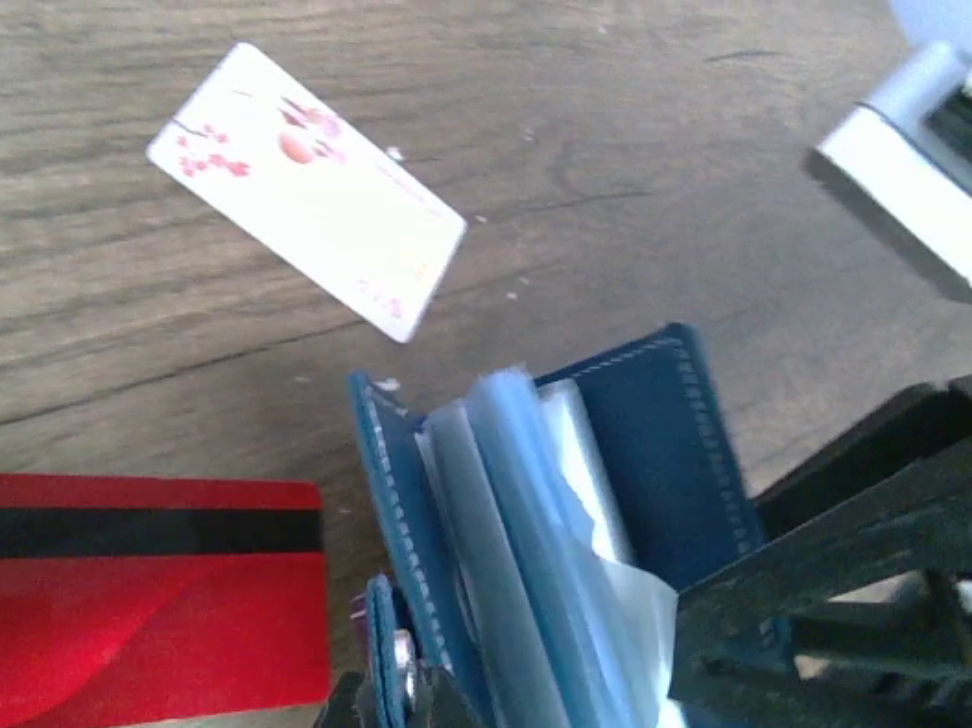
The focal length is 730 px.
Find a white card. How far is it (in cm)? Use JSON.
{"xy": [257, 146], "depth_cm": 20.2}
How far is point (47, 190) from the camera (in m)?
0.171
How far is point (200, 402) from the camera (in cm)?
17.7
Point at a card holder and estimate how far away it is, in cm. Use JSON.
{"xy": [674, 478], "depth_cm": 15.2}
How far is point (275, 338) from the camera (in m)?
0.191
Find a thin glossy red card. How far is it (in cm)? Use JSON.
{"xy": [96, 599], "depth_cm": 15.5}
